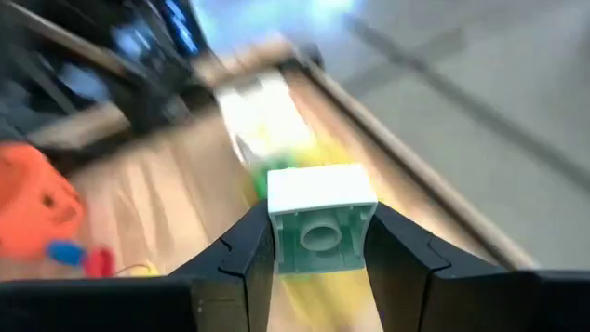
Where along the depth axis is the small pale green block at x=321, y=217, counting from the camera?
Approximately 9.4 centimeters
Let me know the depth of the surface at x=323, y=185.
Approximately 9.4 centimeters
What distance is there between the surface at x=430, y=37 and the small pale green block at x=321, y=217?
Approximately 246.3 centimeters
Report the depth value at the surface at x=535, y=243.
Approximately 124.5 centimeters
